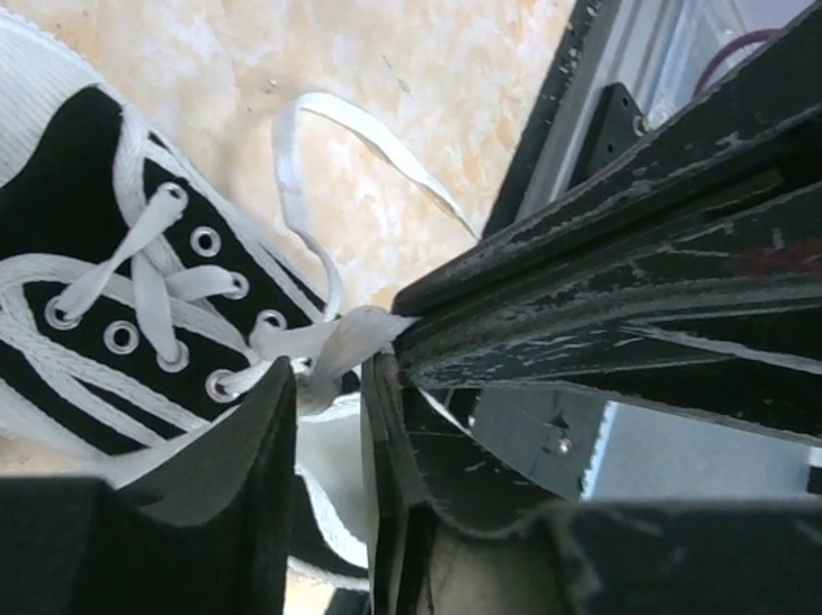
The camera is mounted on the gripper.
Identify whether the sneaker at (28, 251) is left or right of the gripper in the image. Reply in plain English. The answer is left.
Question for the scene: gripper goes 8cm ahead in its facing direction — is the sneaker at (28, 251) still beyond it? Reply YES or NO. NO
